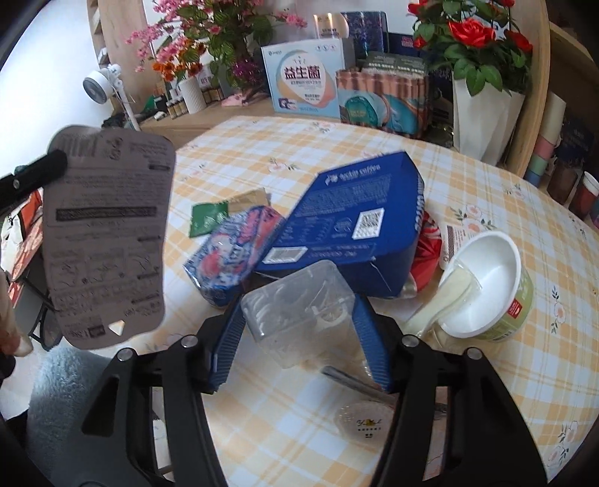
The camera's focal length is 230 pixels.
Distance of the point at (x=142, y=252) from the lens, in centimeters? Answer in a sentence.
Relative to the camera, the point at (x=142, y=252) sits at a depth of 15.2 centimeters.
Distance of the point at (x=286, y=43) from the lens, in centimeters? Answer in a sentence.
Relative to the camera, the point at (x=286, y=43) sits at a depth of 47.3 centimeters.
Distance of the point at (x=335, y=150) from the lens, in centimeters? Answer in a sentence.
Relative to the camera, the point at (x=335, y=150) sits at a depth of 38.9 centimeters.
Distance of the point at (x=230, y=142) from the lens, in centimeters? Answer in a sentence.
Relative to the camera, the point at (x=230, y=142) sits at a depth of 48.5 centimeters.
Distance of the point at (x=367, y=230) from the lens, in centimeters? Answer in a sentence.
Relative to the camera, the point at (x=367, y=230) sits at a depth of 16.0 centimeters.
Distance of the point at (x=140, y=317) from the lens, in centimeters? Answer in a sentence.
Relative to the camera, the point at (x=140, y=317) sits at a depth of 16.0 centimeters.
